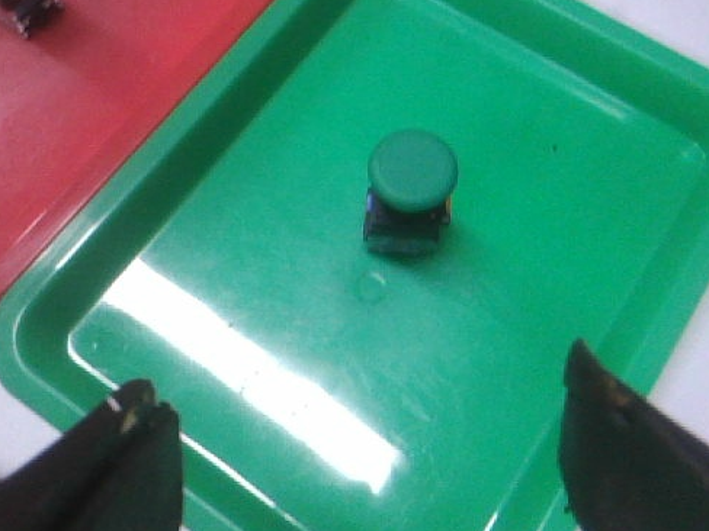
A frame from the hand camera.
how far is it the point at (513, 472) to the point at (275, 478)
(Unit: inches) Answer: roughly 4.2 inches
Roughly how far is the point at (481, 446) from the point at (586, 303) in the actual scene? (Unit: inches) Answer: roughly 3.4 inches
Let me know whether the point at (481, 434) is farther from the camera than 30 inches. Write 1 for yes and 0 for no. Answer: 0
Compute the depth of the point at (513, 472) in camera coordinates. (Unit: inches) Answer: roughly 12.9 inches
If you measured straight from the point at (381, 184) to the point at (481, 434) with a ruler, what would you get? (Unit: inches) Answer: roughly 5.0 inches
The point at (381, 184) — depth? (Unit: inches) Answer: roughly 11.4 inches
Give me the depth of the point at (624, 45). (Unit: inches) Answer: roughly 14.6 inches
